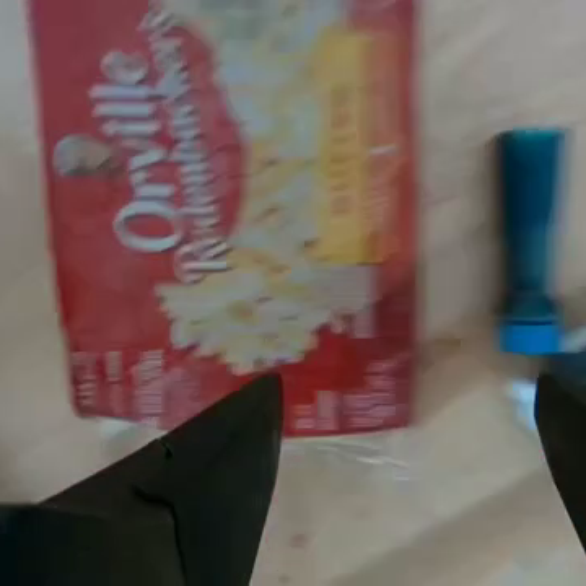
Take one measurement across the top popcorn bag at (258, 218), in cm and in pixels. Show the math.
Actual size ≈ 10.6 cm
Opposite edges: (51, 218), (415, 218)
Size in the image = 415 − 51 = 364 px
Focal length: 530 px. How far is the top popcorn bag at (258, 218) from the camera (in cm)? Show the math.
Distance from the camera = focal length × actual size / size in the image = 530 × 10.6 / 364 = 15.4 cm
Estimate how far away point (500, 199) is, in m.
0.167
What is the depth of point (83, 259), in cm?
15.2
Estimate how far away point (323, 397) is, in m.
0.160
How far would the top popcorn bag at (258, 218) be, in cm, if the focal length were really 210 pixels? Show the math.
Distance from the camera = focal length × actual size / size in the image = 210 × 10.6 / 364 = 6.1 cm
